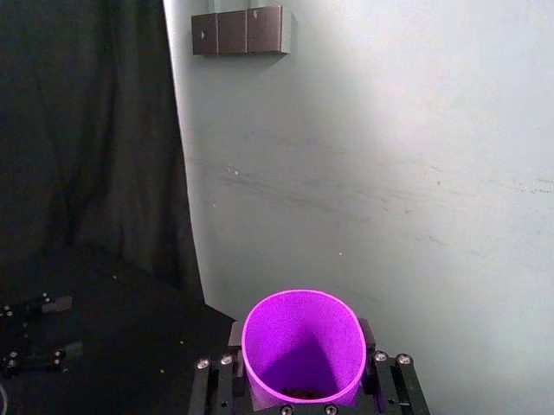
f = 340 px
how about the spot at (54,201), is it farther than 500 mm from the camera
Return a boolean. true
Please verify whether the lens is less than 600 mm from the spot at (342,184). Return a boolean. false
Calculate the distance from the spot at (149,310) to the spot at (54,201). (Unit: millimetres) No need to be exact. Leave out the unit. 409
